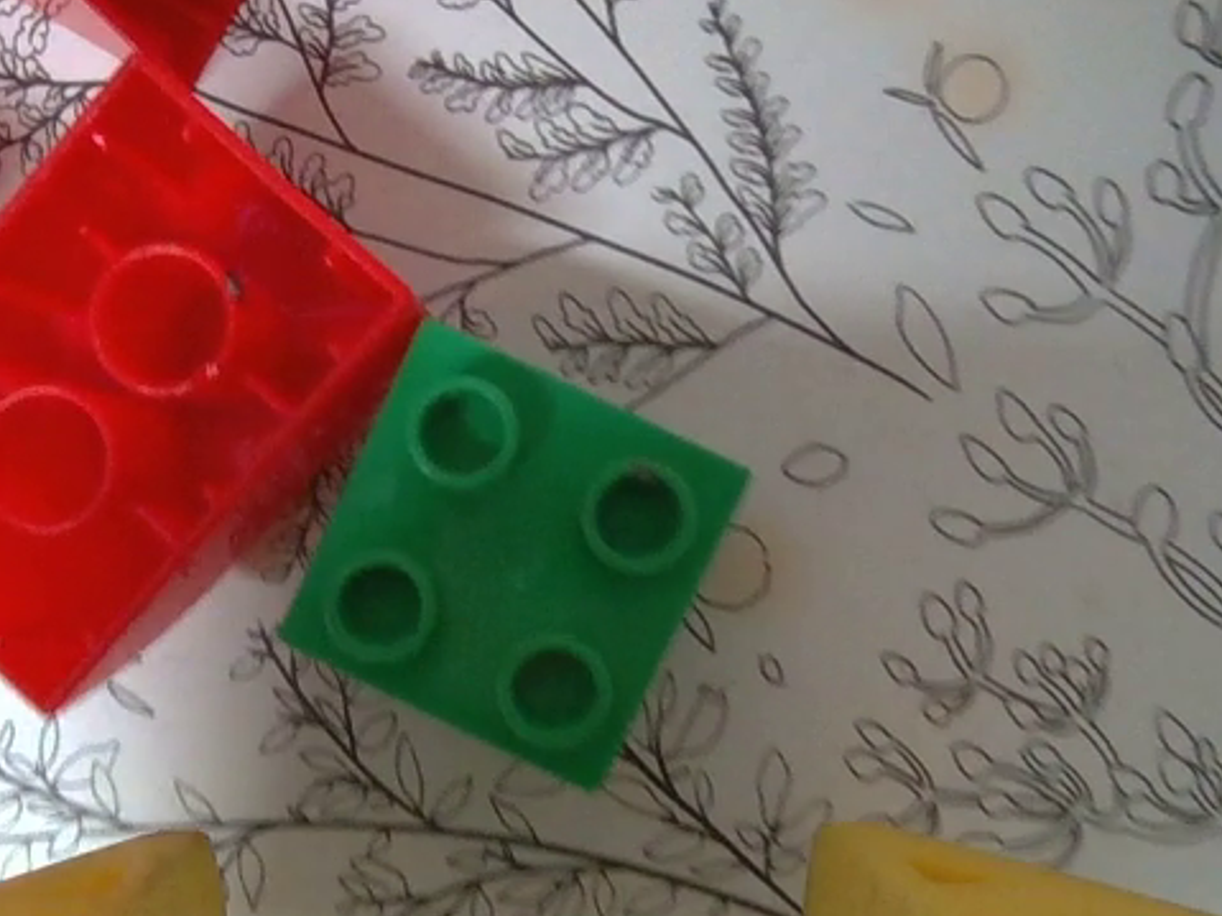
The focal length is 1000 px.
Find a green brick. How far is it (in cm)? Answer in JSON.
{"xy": [516, 552], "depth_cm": 8.4}
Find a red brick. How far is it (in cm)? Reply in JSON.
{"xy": [100, 406], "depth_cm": 8.4}
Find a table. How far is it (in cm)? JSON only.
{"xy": [1006, 266], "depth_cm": 10.1}
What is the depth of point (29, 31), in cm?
10.7
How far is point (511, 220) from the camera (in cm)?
10.4
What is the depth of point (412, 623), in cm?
8.5
